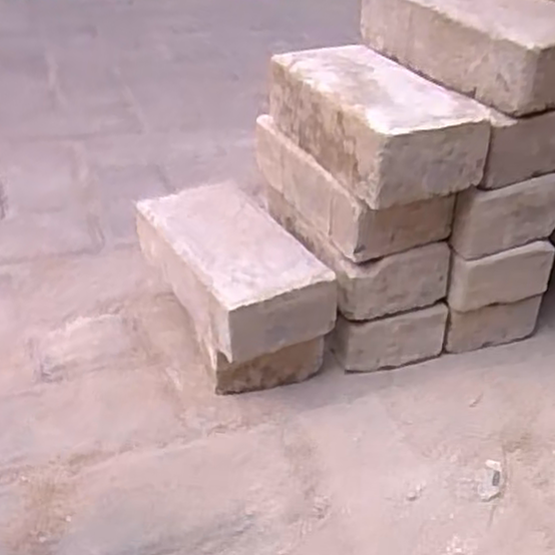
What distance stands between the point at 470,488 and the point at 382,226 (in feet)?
0.770

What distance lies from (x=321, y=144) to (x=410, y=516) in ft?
1.061

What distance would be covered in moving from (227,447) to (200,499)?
5.9 centimetres

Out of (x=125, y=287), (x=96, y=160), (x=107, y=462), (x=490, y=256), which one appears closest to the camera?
(x=107, y=462)

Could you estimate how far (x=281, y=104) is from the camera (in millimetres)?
719

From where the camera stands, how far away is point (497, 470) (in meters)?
0.620

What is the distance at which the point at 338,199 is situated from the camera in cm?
65.1

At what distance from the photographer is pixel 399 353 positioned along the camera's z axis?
711 millimetres

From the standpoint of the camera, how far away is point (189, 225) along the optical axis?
701 mm

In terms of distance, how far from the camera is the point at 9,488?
59.2cm

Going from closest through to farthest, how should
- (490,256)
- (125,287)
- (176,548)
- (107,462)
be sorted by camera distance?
1. (176,548)
2. (107,462)
3. (490,256)
4. (125,287)

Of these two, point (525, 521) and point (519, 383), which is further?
point (519, 383)

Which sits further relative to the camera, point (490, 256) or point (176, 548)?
point (490, 256)

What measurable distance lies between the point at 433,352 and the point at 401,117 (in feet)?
0.804

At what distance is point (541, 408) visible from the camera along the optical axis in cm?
68.0

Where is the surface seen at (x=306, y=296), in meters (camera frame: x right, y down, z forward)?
(0.025, 0.017, 0.626)

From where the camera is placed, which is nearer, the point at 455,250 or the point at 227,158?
the point at 455,250

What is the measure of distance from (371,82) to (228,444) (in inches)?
13.02

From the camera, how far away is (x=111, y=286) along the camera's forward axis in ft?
2.657

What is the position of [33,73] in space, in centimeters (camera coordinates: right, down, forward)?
(-40.4, -33.4, 133.0)

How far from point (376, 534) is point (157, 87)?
917 mm

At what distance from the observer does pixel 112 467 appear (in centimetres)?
61.2

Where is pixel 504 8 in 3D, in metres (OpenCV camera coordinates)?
(0.190, -0.221, 0.638)
